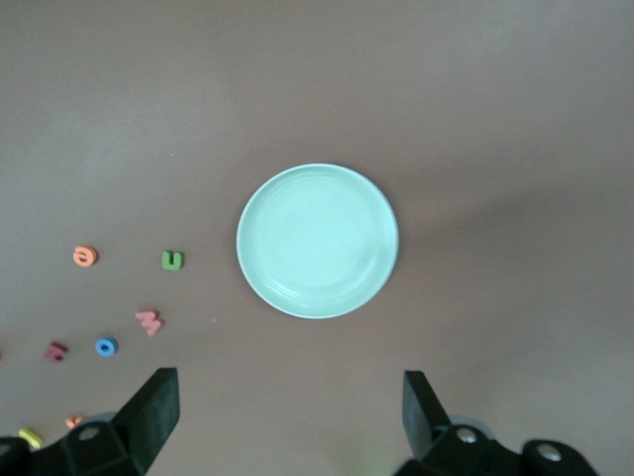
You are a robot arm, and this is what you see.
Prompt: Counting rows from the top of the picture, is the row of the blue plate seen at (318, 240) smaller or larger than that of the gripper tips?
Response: Smaller

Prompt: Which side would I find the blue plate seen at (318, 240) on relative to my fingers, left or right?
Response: Right

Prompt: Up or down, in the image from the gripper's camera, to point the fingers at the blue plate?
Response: Up

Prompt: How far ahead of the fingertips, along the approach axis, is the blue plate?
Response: Approximately 33.4 cm

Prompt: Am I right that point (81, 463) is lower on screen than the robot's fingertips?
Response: Yes

